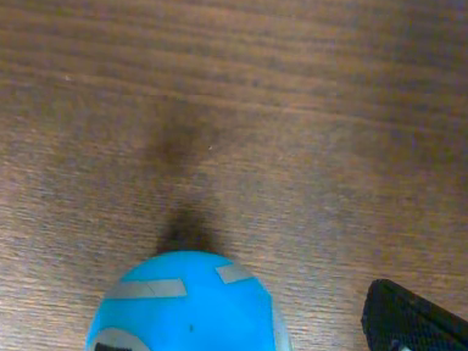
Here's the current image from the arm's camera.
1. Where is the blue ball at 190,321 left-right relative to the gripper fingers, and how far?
Right 0.4 cm
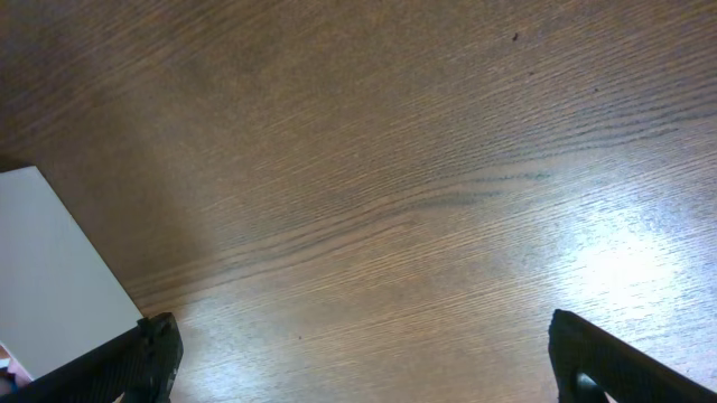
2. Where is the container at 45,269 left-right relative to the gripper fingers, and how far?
Left 23.4 cm
